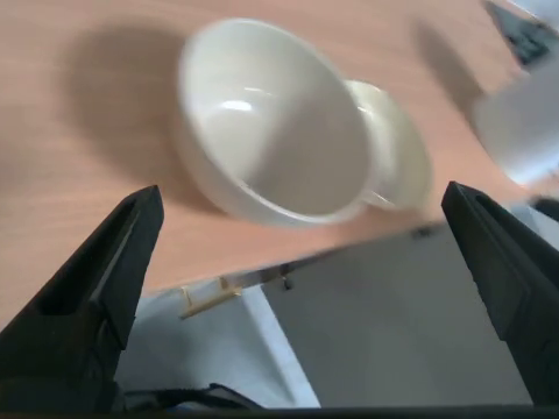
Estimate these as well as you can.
Is pixel (x=13, y=29) out past 10cm from the camera?
yep
Give me the range from the camera to pixel (x=382, y=35).
around 49.3cm
How far is pixel (x=369, y=58) from where the picture was taken?
around 44.2cm
Pixel (x=387, y=184) and pixel (x=257, y=334): which is further from the camera?
pixel (x=257, y=334)
If you measured from the camera, would pixel (x=468, y=296) or pixel (x=226, y=391) be closer?
pixel (x=468, y=296)
Pixel (x=382, y=35) is how far from pixel (x=13, y=29)?
around 42.1cm
